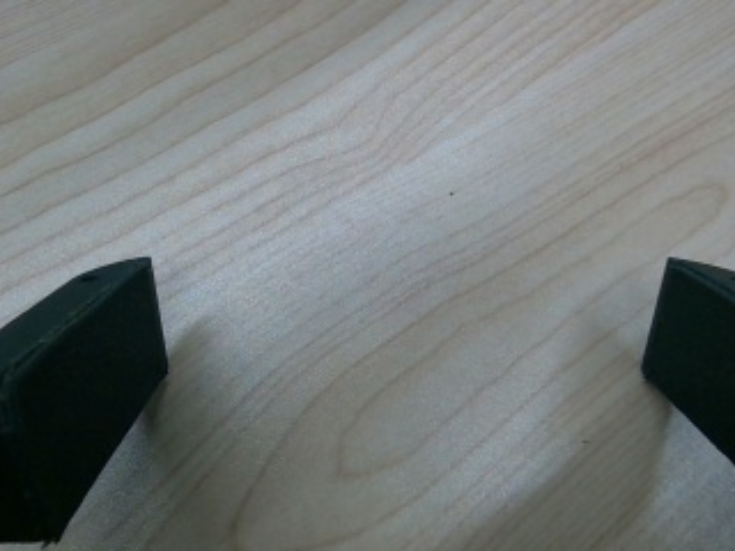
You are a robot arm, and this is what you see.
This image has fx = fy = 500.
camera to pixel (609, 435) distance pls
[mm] around 87 mm
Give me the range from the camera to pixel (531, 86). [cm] around 11.8 cm
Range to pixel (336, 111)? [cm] around 11.3 cm
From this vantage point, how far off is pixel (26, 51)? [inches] around 4.7 in
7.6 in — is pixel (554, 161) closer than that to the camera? yep
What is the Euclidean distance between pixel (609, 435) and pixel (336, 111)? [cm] around 8.6 cm
